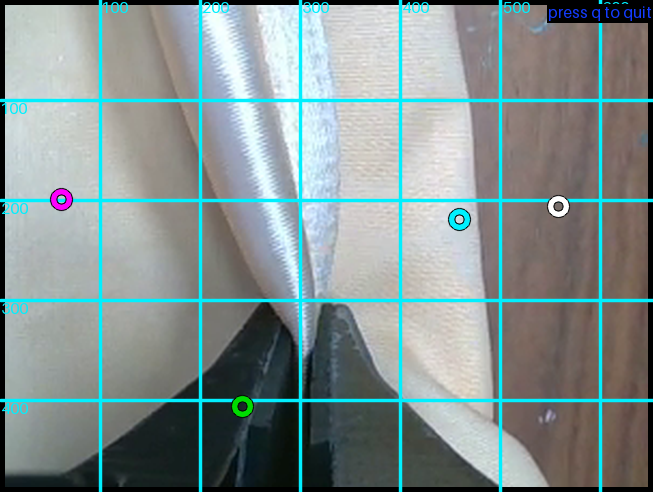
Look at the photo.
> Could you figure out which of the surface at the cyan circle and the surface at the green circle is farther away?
surface at the cyan circle
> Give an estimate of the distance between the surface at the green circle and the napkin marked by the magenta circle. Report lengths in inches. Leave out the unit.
2.4
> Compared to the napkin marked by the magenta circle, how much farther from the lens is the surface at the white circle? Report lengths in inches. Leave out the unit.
1.6
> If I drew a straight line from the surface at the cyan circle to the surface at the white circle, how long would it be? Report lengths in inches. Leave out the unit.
1.5
